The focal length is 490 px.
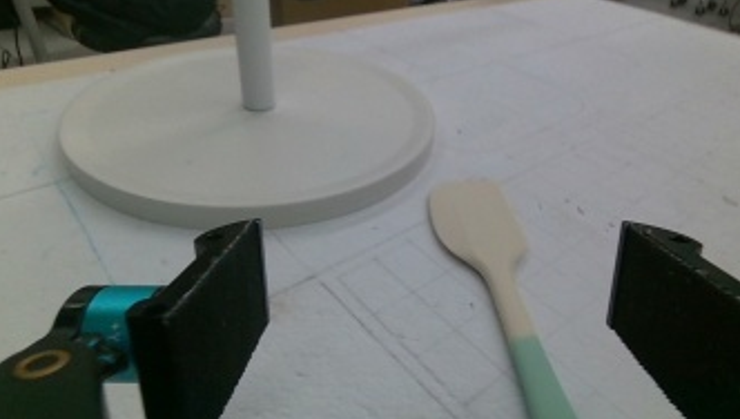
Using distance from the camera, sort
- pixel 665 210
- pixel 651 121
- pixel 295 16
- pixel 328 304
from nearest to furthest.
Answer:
1. pixel 328 304
2. pixel 665 210
3. pixel 651 121
4. pixel 295 16

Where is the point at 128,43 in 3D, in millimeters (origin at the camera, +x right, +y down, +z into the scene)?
(-502, -345, 1038)

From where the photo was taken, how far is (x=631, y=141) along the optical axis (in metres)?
0.311

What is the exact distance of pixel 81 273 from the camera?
0.634 feet

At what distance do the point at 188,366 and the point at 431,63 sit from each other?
0.374 metres

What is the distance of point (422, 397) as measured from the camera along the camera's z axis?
15.5 centimetres

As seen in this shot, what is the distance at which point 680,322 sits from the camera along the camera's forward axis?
0.259ft

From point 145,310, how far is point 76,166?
0.200m

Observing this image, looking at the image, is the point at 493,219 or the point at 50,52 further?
the point at 50,52

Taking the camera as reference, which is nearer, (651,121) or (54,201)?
(54,201)

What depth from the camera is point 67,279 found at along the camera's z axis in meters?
0.190

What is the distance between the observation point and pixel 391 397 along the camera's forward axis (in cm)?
15.5

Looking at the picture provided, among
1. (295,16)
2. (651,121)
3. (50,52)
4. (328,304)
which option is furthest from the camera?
(295,16)

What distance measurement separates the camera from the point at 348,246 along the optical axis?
0.214 meters

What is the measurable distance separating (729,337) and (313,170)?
0.196 meters

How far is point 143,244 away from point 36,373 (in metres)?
0.159

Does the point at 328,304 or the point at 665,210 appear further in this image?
the point at 665,210

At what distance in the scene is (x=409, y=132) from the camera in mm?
279

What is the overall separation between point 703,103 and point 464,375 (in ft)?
1.131

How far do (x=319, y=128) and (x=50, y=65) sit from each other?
22.5cm

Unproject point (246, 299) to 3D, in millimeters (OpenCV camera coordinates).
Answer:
(-24, 17, 94)

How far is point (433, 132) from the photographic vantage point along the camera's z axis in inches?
11.27

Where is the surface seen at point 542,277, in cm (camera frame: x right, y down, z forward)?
(7.4, 2.9, 20.3)
